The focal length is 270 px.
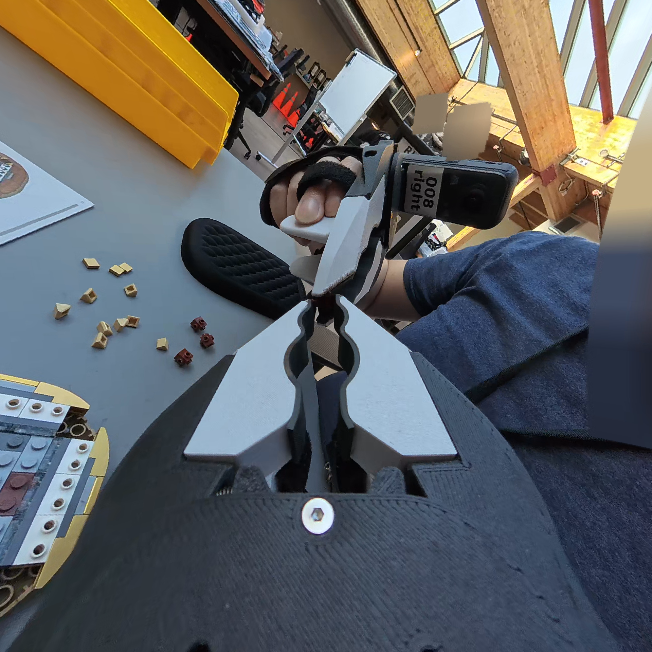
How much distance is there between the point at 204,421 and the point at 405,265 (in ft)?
1.332

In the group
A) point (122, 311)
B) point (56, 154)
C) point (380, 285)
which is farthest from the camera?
point (380, 285)

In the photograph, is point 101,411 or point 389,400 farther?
point 101,411

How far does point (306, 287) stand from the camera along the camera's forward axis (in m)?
0.434

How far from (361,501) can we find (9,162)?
34.7cm

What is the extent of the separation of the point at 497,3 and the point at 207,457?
5.163 metres

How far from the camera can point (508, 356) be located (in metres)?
0.242

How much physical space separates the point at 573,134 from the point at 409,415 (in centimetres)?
634.4

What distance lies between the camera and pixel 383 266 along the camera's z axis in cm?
44.0

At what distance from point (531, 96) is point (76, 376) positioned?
18.609 feet

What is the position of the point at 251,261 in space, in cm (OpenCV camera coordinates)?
(-9.9, -8.5, 36.2)

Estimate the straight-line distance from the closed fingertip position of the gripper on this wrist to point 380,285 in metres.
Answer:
0.299

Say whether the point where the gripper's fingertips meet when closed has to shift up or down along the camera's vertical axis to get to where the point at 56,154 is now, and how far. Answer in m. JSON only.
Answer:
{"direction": "up", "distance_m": 0.146}

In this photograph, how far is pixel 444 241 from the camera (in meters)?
4.319

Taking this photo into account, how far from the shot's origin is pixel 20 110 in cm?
25.4

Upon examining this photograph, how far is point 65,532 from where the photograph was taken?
118mm

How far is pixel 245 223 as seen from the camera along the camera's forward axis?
1.488 feet

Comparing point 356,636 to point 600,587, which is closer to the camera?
point 356,636

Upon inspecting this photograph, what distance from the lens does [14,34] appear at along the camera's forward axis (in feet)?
1.008

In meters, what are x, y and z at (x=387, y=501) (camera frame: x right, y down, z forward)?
(0.012, 0.033, 0.052)

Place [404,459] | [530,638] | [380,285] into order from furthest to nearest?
1. [380,285]
2. [404,459]
3. [530,638]

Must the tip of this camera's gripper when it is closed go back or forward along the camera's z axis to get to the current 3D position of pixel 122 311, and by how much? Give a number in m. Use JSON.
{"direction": "forward", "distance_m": 0.060}

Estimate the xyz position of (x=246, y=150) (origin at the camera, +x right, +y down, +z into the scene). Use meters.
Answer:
(-0.927, -2.032, 3.169)

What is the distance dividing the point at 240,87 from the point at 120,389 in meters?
1.902

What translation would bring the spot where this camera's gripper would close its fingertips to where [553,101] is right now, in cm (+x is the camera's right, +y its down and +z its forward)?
(320.5, -314.7, 370.3)

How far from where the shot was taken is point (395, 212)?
0.747ft
